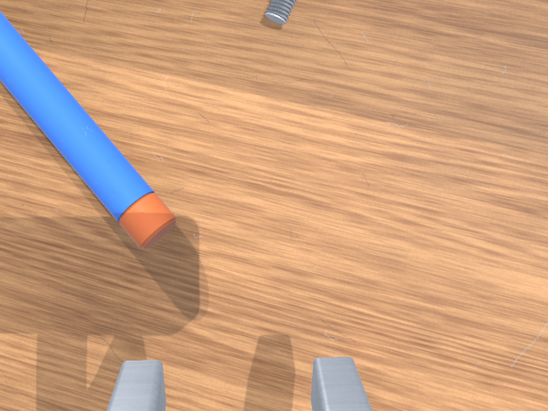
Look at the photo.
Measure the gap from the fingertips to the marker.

10.5 cm

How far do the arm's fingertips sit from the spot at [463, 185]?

9.7 cm

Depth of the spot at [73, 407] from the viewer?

20.7 cm

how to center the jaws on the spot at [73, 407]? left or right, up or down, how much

Left: 5.7 cm, down: 5.6 cm

